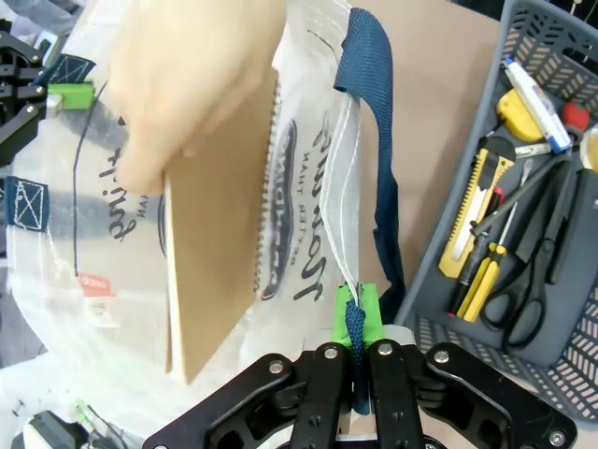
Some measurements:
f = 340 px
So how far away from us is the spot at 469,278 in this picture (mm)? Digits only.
281
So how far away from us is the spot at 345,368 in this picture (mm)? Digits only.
99
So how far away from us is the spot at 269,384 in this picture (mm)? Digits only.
92
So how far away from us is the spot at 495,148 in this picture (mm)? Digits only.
262
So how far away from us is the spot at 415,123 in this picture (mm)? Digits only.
329
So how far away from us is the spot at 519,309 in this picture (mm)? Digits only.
275
